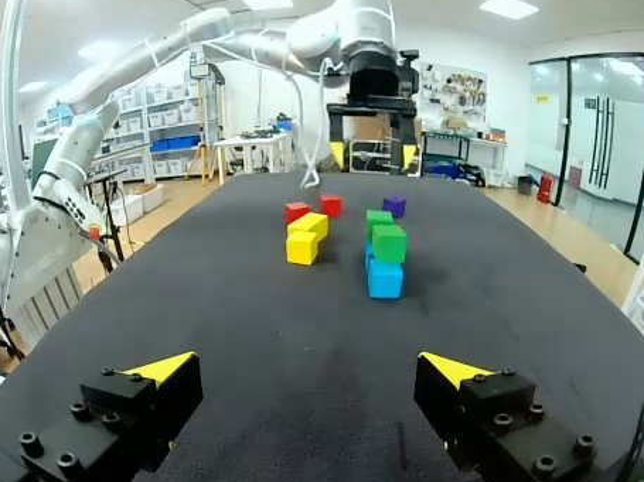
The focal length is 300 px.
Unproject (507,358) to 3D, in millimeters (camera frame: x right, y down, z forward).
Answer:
(159, 98, 205)

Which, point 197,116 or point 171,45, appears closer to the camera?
point 171,45

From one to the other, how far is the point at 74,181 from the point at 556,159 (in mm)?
5189

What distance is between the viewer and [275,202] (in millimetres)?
586

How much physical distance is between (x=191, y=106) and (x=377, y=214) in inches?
183.57

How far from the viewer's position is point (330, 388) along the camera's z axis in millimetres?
191

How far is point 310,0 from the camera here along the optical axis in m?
3.107

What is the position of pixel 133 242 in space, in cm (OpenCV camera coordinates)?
(-161.3, -0.1, 220.9)

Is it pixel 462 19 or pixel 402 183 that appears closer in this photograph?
pixel 402 183

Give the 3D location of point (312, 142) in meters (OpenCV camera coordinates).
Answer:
(-0.143, -1.464, 4.251)

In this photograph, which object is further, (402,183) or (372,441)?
(402,183)

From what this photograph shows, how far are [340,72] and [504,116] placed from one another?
4964 mm

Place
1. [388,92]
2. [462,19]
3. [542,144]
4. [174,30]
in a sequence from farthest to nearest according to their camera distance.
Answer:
[542,144] → [462,19] → [174,30] → [388,92]

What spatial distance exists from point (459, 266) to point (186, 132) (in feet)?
16.092

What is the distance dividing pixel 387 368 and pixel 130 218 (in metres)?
3.178

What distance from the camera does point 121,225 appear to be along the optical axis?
252.3 cm

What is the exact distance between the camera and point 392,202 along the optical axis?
0.509m

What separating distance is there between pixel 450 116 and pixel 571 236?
8.627 ft

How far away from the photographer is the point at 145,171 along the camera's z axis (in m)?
3.938

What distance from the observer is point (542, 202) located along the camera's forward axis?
3554 mm

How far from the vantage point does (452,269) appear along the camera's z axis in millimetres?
348

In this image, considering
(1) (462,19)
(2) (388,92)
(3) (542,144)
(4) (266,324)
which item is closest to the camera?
(4) (266,324)

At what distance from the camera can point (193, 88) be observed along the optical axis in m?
3.868
